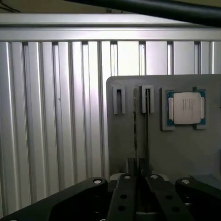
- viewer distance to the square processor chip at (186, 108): 234 mm
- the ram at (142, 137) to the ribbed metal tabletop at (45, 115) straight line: 138 mm
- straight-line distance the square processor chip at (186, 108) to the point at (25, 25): 243 mm
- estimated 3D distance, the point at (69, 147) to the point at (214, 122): 210 mm
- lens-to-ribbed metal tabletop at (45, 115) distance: 257 mm
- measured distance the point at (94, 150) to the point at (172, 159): 111 mm
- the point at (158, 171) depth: 252 mm
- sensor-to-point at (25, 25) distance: 251 mm
